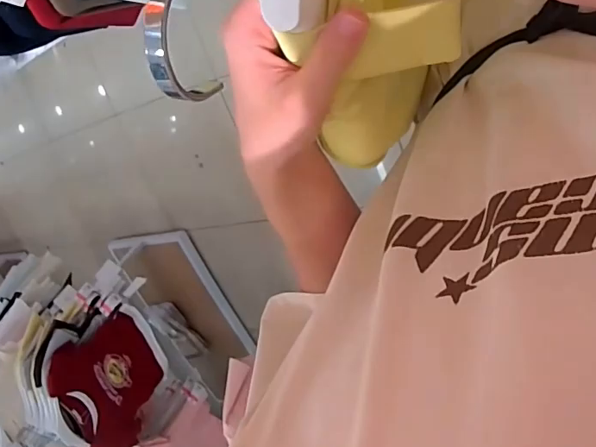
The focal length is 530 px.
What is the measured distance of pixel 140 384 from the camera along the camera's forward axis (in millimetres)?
1909

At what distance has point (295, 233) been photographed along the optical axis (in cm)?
40.5

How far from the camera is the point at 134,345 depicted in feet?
6.248

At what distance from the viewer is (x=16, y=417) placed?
1.667 metres

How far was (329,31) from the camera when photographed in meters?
0.256

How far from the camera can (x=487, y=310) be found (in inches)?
9.41

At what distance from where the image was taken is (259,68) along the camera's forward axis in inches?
11.54

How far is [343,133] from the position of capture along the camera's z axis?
0.347m

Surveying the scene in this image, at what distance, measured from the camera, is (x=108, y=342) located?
1.840 m
